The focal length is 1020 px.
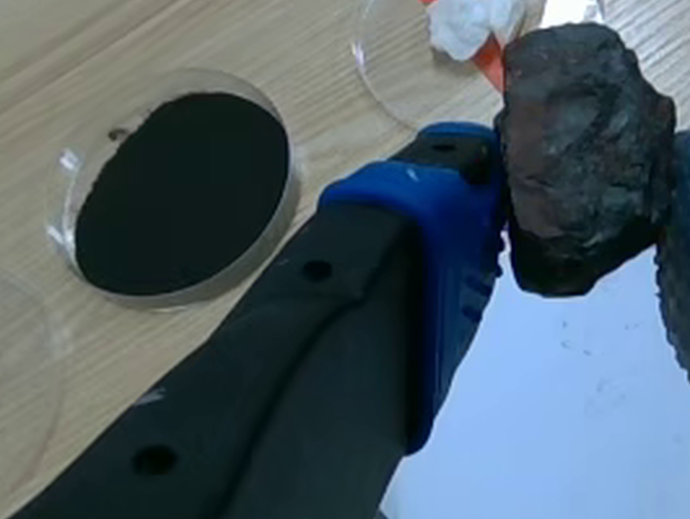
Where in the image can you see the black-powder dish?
(180, 193)

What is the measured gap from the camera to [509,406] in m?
0.304

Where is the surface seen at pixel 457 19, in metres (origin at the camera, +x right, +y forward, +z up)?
(0.039, 0.347, 0.083)

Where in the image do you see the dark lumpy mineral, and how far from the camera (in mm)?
(579, 156), 131 mm

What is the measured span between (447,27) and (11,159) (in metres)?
0.165

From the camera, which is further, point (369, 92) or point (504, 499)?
point (369, 92)

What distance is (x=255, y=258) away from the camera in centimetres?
34.3

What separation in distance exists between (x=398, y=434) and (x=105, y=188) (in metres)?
0.263

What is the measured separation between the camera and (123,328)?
0.345 meters

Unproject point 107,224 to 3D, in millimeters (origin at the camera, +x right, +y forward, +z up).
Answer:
(-80, 361, 13)

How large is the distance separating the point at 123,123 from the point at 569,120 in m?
0.273

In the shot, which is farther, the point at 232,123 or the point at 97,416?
the point at 232,123

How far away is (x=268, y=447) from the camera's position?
0.084m

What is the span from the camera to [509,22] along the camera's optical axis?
1.130ft

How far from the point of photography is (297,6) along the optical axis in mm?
382

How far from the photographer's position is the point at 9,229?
1.222 feet

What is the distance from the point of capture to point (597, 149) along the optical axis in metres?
0.132

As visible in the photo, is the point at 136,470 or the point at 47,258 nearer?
the point at 136,470

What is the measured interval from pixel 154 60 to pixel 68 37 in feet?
0.131
